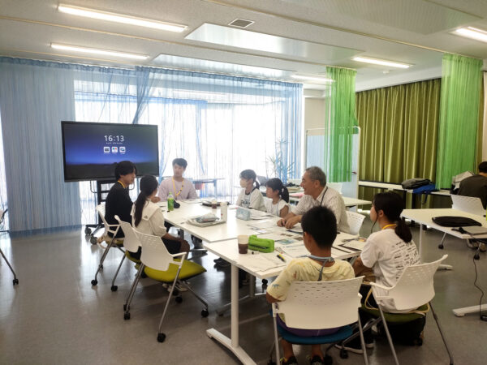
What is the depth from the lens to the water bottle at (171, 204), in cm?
451.0
